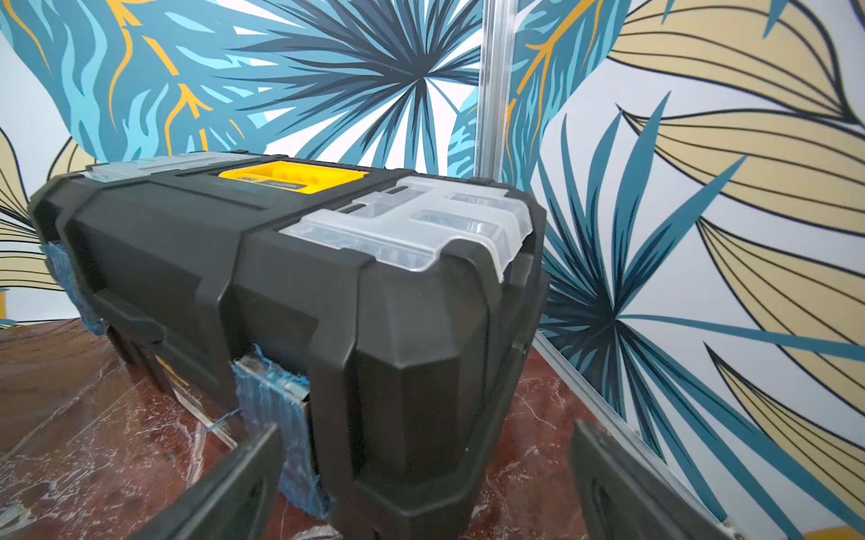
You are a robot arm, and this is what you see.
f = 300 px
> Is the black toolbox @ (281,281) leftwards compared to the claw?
yes
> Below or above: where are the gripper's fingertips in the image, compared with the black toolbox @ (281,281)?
below
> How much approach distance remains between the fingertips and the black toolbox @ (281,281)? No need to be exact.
4 cm
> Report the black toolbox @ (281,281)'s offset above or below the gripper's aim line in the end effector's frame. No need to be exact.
up: 3 cm
